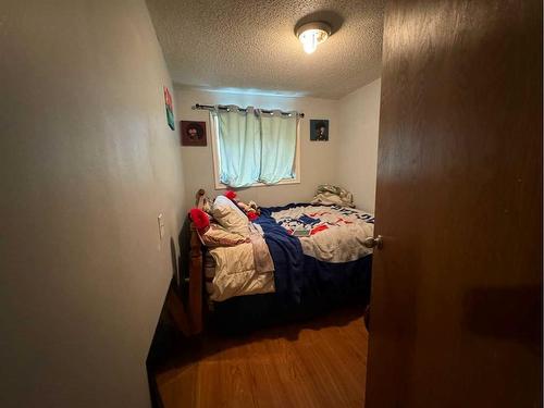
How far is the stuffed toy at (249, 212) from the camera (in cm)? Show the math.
Opposite edges: (236, 200), (254, 220)
Real size: about 33.6 cm
Size in pixels = sqrt((254 - 236)^2 + (220 - 200)^2) = 27 px
Focal length: about 210 px
Depth = focal length * real size / size in pixels = 210 * 33.6 / 27 = 261.3 cm
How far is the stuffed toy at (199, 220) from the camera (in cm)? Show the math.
Opposite edges: (194, 207), (205, 232)
Real size: about 19.9 cm
Size in pixels = sqrt((205 - 194)^2 + (232 - 207)^2) = 27 px
Depth = focal length * real size / size in pixels = 210 * 19.9 / 27 = 154.8 cm
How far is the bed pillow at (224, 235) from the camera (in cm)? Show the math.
Opposite edges: (200, 240), (248, 238)
Real size: about 36.0 cm
Size in pixels = sqrt((248 - 200)^2 + (240 - 238)^2) = 48 px
Depth = focal length * real size / size in pixels = 210 * 36.0 / 48 = 157.5 cm
